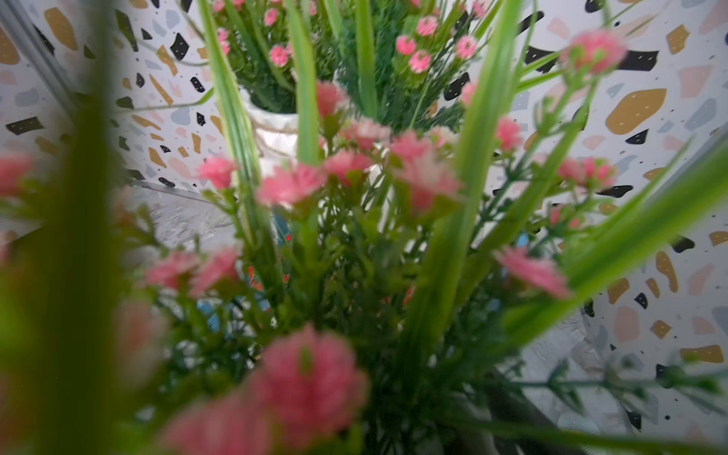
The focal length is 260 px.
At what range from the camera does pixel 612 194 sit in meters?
0.459

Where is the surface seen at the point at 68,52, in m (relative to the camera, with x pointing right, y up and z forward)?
(-0.585, 0.325, 0.514)

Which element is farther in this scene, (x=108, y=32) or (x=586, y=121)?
(x=108, y=32)

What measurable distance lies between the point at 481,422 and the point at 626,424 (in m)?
0.550

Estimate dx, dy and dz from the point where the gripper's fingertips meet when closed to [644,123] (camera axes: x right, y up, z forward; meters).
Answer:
(0.429, 0.193, 0.287)

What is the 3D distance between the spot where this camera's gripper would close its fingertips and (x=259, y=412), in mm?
48

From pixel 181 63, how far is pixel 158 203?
33.4 cm

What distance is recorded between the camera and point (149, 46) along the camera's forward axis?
474 millimetres

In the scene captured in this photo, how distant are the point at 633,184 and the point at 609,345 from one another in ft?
0.957

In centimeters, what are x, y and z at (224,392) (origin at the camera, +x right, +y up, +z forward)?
(-3.6, -4.2, 6.9)

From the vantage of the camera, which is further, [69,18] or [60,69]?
[60,69]

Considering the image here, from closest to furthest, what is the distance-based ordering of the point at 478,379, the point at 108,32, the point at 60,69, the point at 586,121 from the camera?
the point at 478,379 → the point at 586,121 → the point at 108,32 → the point at 60,69

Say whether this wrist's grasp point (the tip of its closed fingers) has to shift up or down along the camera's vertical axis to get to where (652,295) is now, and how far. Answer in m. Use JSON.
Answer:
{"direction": "down", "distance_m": 0.063}

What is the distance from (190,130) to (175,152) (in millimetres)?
94

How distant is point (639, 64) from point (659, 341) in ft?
1.316

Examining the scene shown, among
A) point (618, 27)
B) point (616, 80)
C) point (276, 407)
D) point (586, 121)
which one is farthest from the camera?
point (586, 121)

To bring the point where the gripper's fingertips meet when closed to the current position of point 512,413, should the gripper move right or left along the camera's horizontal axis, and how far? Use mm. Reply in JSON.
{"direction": "right", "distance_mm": 40}

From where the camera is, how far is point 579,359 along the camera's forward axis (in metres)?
0.452

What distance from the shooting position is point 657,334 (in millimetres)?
421

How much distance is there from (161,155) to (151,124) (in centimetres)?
7.9

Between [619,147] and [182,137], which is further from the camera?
[182,137]

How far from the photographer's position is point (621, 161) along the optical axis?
1.385 feet

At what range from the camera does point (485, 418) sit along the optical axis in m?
0.068

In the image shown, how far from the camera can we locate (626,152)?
1.351 ft

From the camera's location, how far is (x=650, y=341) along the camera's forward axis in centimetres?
42.8

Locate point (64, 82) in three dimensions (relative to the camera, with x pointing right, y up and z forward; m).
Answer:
(-0.640, 0.290, 0.554)

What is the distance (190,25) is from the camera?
1.439ft
